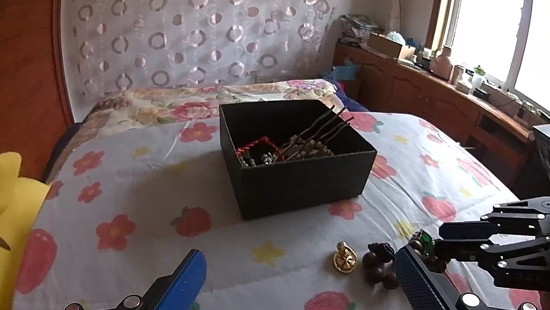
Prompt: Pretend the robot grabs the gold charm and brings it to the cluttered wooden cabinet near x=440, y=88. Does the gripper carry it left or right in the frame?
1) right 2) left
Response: 1)

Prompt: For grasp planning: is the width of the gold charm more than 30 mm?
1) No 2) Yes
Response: 1)

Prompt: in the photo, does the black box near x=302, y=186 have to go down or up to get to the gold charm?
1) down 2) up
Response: 1)

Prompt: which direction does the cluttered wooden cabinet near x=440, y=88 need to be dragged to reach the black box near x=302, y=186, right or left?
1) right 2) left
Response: 2)

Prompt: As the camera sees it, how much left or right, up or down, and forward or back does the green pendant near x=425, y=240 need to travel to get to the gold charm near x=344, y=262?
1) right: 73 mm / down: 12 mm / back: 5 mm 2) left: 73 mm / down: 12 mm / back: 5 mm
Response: 2)

